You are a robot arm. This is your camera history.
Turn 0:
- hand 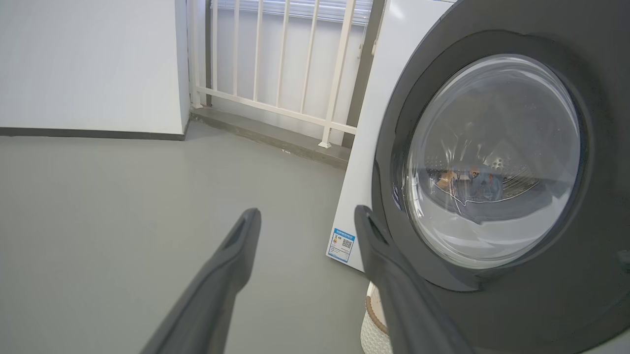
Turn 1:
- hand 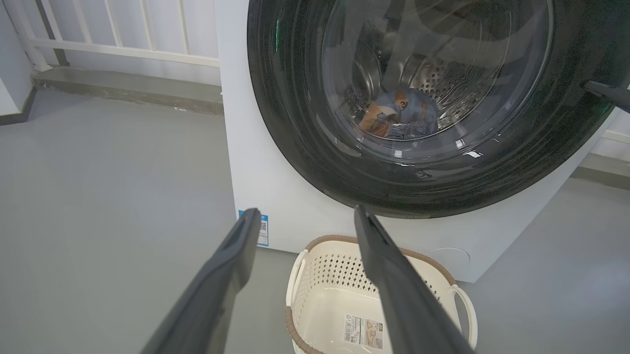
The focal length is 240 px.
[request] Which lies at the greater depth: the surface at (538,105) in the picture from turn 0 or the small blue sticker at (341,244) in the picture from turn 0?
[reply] The small blue sticker at (341,244) in the picture from turn 0, I'd say.
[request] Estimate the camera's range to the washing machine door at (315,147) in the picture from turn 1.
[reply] Roughly 37.1 centimetres.
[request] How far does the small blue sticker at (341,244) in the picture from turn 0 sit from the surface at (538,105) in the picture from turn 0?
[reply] I get 55.1 centimetres.
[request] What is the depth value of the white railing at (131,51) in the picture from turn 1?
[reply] Estimated at 101.9 centimetres.
